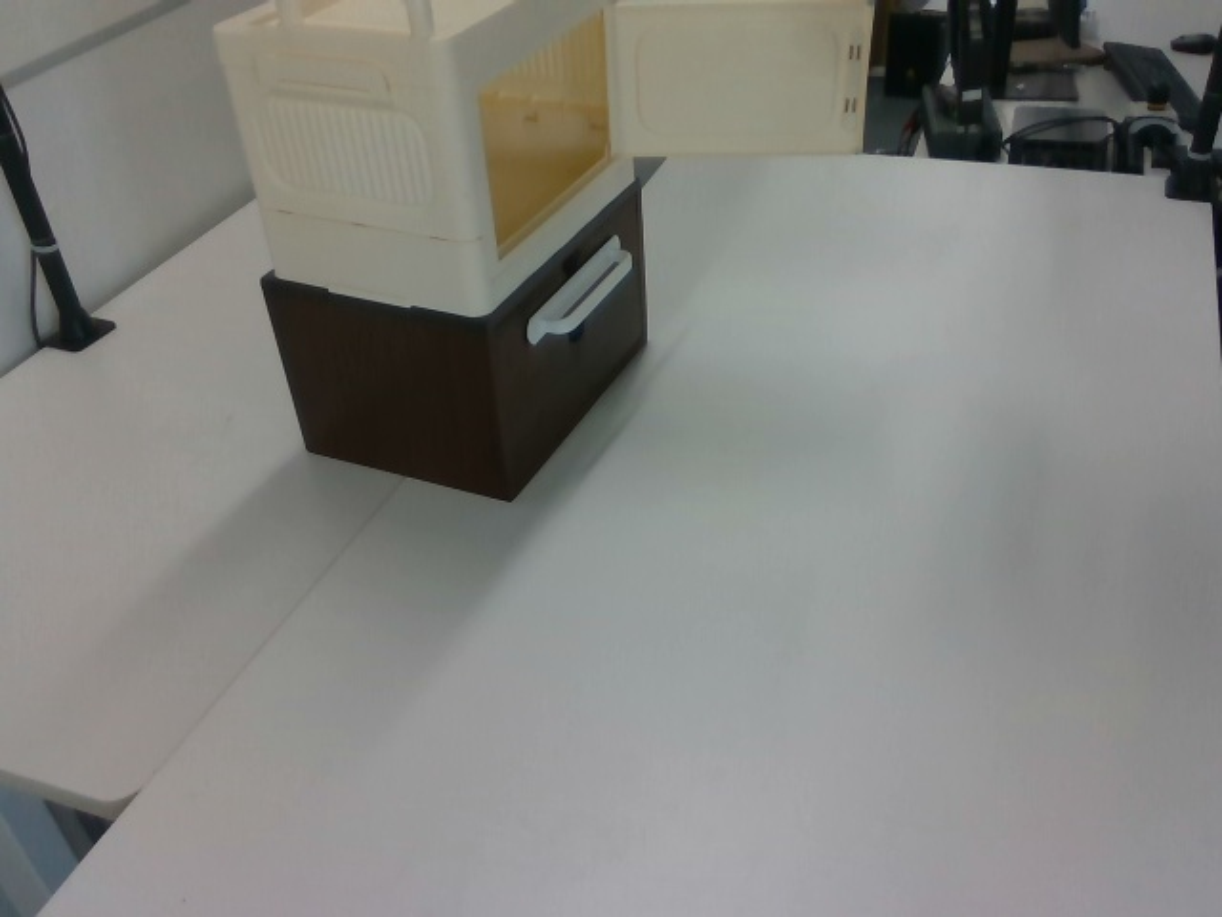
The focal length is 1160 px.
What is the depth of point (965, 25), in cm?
98.5
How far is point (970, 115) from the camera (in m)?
1.044
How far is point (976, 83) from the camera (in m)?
1.025
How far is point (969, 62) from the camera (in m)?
0.988
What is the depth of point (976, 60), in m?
0.986
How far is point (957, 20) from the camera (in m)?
0.996
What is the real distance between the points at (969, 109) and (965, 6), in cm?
10.0
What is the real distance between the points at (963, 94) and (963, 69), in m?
0.040
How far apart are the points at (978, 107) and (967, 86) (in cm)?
2.2
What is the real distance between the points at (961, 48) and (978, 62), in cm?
2.4
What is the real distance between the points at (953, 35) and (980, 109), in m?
0.075
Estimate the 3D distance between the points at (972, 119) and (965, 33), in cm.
9.9
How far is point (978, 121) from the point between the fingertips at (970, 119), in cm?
1.2
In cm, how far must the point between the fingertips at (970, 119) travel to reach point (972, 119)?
1.6
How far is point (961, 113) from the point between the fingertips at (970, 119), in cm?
1.7
